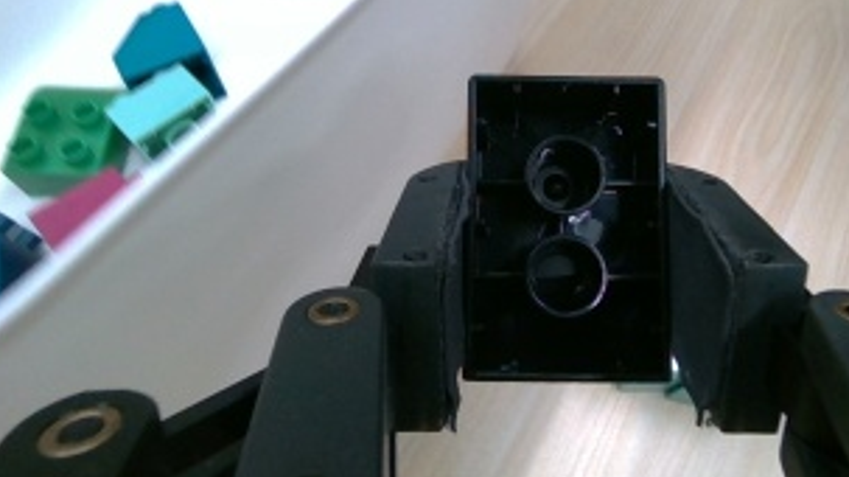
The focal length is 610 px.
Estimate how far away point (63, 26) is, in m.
0.253
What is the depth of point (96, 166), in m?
0.220
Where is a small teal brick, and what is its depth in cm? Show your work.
Location: (155, 113)
Endpoints: (128, 135), (194, 80)
Span in pixels = √((194 − 128)² + (135 − 80)²) = 86 px
Actual span ≈ 3.1 cm
Distance = focal length × actual span / span in pixels = 610 × 3.1 / 86 = 22.0 cm
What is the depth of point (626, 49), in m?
0.319
